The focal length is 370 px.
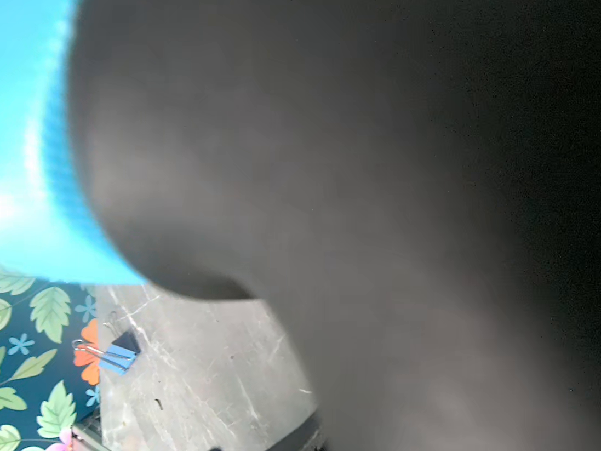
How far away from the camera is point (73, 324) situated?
1.923ft

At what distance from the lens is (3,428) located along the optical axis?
52.1cm

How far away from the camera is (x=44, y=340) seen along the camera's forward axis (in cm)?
55.8

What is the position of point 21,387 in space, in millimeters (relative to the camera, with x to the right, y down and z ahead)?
(-390, 215, 536)

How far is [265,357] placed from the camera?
346mm

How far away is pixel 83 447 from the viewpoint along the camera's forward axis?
1.863 feet

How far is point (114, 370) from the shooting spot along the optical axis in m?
0.485

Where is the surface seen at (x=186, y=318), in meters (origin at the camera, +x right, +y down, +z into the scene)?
(-0.124, 0.098, 0.415)

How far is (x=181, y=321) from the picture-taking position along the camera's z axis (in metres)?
0.421

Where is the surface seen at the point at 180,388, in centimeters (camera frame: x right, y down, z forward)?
(-13.7, 17.8, 42.7)

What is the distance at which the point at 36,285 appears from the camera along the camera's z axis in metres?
0.551

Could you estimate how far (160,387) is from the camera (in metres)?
0.449
